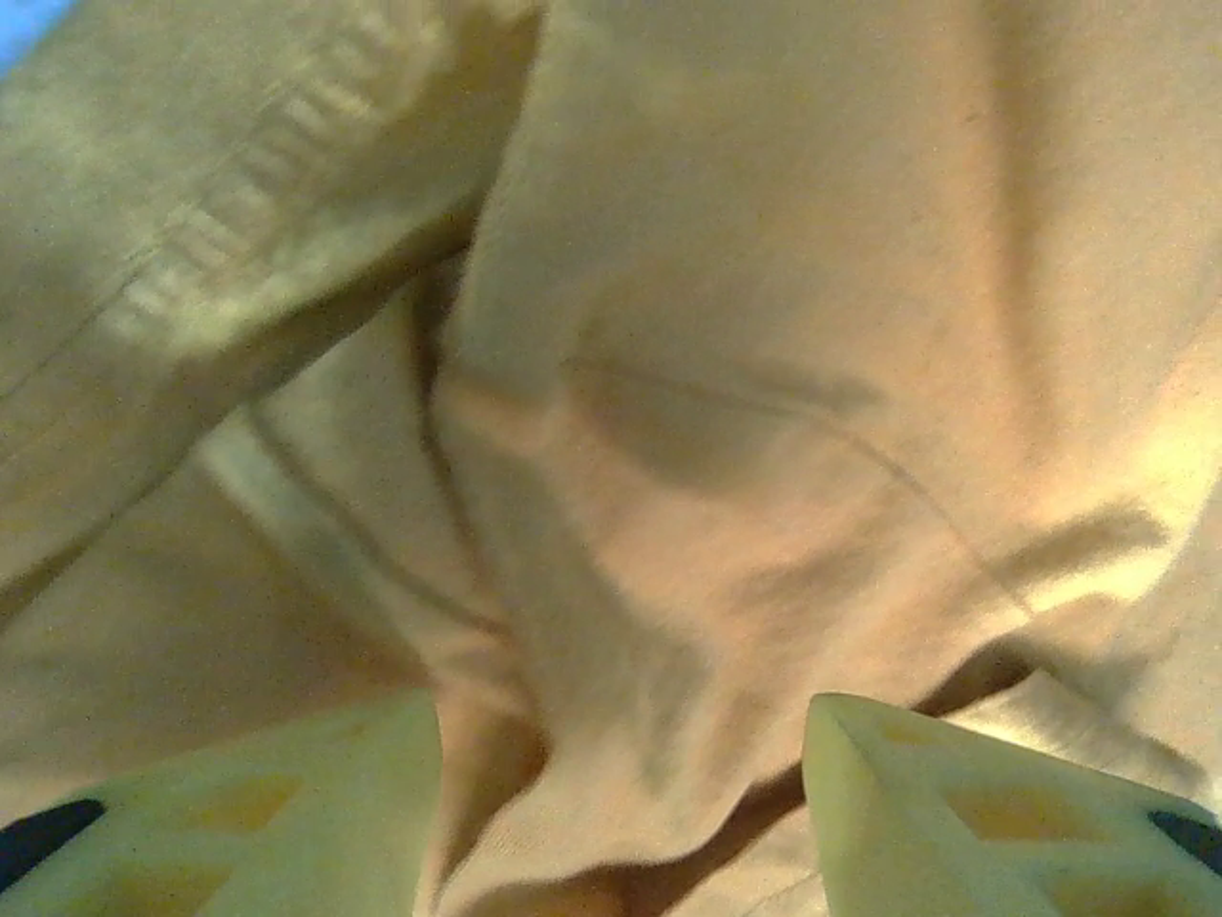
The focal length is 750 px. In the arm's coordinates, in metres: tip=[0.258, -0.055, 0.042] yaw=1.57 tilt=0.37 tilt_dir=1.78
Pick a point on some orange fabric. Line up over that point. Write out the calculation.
Orange fabric: at (631, 478)
Where the gripper would land: (567, 625)
Error right in the picture ≈ 0.011 m
Error up in the picture ≈ 0.022 m
Picture right, in the arm's axes = (cos(yaw), sin(yaw)) = (cos(1.57), sin(1.57)) = (0.001, 1.000)
Picture up, in the arm's axes = (-sin(yaw), cos(yaw)) = (-1.000, 0.001)
Move = error right * picture right + error up * picture up = 0.011 * (0.001, 1.000) + 0.022 * (-1.000, 0.001) = (-0.022, 0.011) m
Goal = tip + move = (0.258, -0.055) + (-0.022, 0.011) = (0.236, -0.044) m
Distance to move = sqrt((-0.022)^2 + 0.011^2) = 0.025 m
Already lined up (within 0.02 m)? 0.025 >= 0.02, so no
